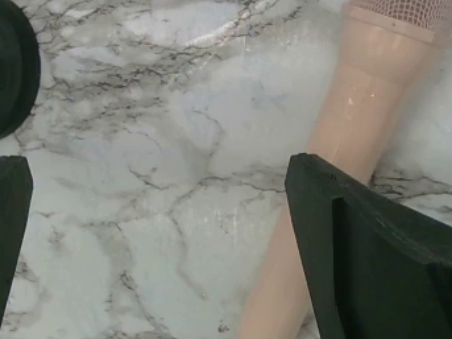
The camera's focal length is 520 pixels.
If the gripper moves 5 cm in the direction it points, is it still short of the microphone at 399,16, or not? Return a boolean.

true

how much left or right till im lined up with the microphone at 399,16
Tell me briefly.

Maybe 9.9 cm to the right.

